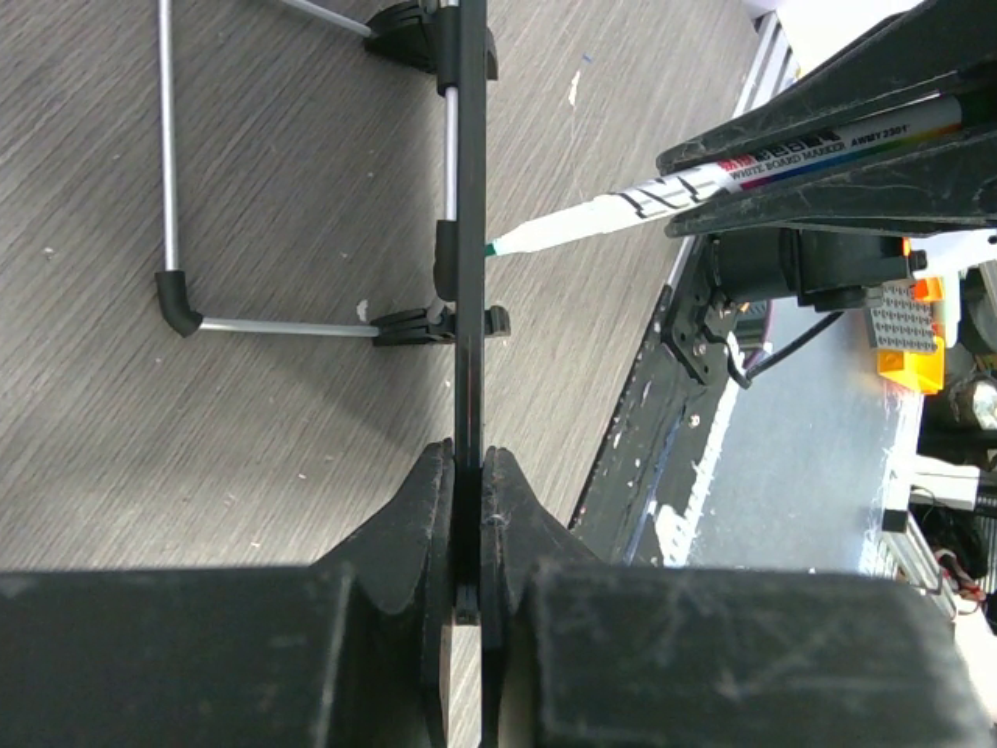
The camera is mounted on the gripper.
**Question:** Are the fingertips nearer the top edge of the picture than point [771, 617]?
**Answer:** Yes.

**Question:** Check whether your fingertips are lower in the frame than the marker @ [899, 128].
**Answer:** Yes.

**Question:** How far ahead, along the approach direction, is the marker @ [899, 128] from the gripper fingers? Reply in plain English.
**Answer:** In the gripper's forward direction, the gap from the tips to the marker @ [899, 128] measures 6.7 centimetres.

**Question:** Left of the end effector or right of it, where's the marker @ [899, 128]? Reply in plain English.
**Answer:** Compared with the jaws, the marker @ [899, 128] is off to the right.

